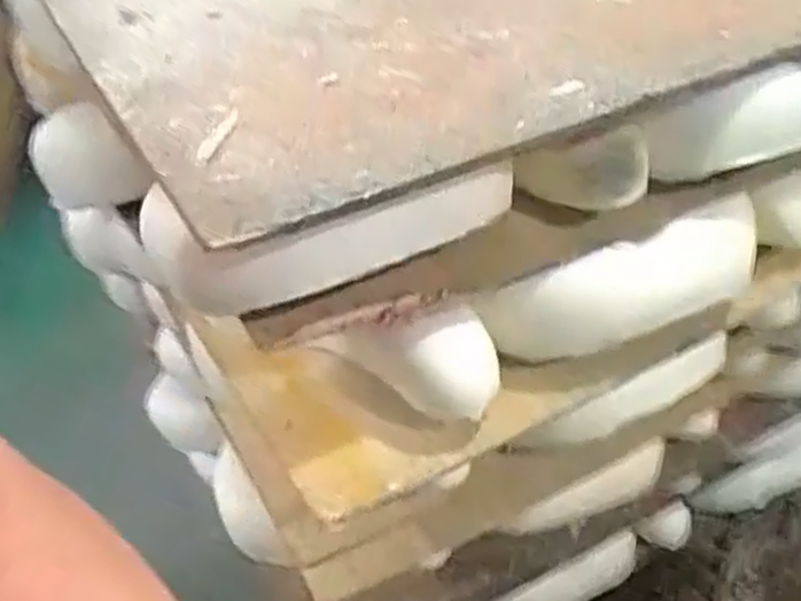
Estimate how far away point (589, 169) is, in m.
0.499
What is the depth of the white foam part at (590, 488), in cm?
72.5
